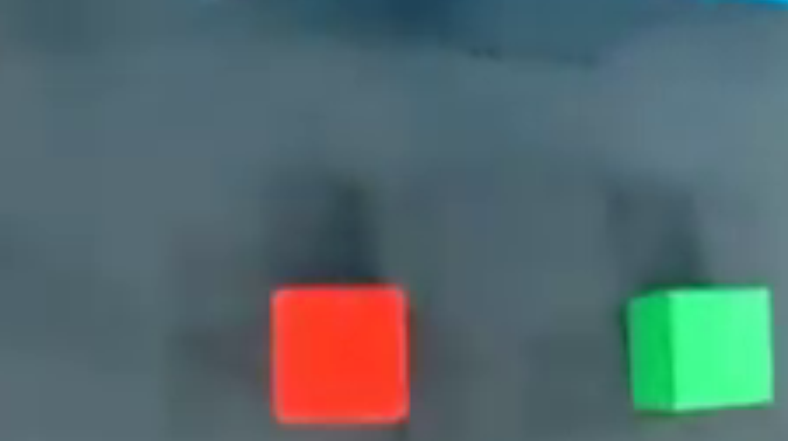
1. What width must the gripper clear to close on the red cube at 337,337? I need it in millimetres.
About 30 mm.
